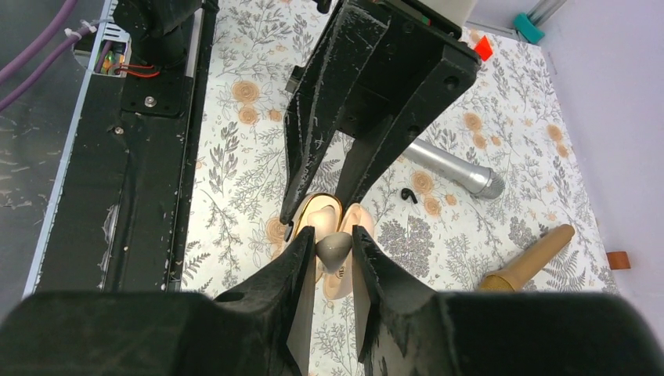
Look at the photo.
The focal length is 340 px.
What's the depth of the spot at (28, 123) in this frame?
A. 39.4 cm
B. 21.3 cm
C. 73.0 cm
A
Please identify which of the spot at (438, 212) and the spot at (239, 171) is nearest the camera.
A. the spot at (438, 212)
B. the spot at (239, 171)
B
So how far away from us is the spot at (297, 329) in this picture?
A. 4.8 cm
B. 7.8 cm
B
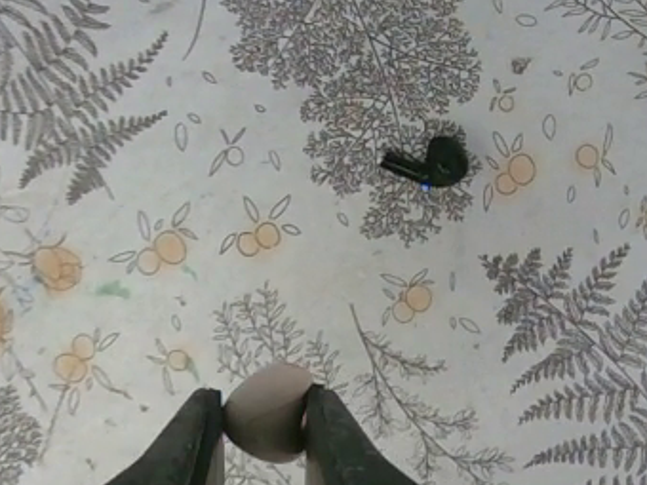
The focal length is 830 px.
What's the depth of the spot at (577, 474) in this frame?
A. 21.6 cm
B. 69.0 cm
C. 31.8 cm
D. 46.9 cm
C
So how far away from us is the spot at (497, 101) in this picture?
A. 30.7 cm
B. 58.3 cm
C. 110.5 cm
D. 209.5 cm
A
